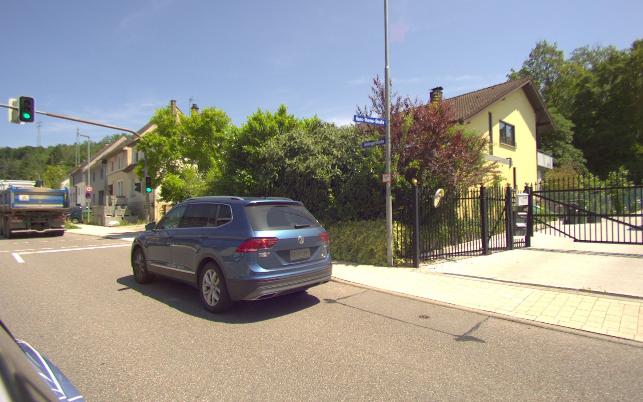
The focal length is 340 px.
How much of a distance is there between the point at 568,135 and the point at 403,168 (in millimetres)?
37035

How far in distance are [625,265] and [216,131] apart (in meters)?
18.1

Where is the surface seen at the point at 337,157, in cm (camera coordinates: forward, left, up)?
(909, -44, 115)

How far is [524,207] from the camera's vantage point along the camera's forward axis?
9.44 m

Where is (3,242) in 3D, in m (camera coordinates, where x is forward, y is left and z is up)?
(16.00, 15.29, -1.94)

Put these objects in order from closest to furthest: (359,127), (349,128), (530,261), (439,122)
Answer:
(530,261)
(439,122)
(359,127)
(349,128)

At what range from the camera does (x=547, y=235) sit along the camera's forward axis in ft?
37.3

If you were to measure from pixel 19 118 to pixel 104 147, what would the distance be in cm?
5291

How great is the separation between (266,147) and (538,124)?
25.4 metres

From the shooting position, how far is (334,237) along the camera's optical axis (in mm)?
4306

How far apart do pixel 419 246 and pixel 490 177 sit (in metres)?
3.31

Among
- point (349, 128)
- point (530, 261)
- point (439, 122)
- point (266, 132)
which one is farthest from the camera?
point (266, 132)

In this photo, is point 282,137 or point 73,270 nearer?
point 73,270

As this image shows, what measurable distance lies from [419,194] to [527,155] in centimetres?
2132

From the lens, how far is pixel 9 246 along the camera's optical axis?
14.2 meters

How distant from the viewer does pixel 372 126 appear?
31.2 feet

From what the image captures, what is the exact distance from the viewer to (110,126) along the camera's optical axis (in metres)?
16.4

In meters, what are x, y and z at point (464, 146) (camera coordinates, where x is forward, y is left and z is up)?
(8.44, -3.56, 1.32)

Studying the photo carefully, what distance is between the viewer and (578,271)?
658cm

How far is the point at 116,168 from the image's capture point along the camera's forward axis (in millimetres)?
36731

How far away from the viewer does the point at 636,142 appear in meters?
38.7

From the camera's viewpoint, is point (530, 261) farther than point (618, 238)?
No
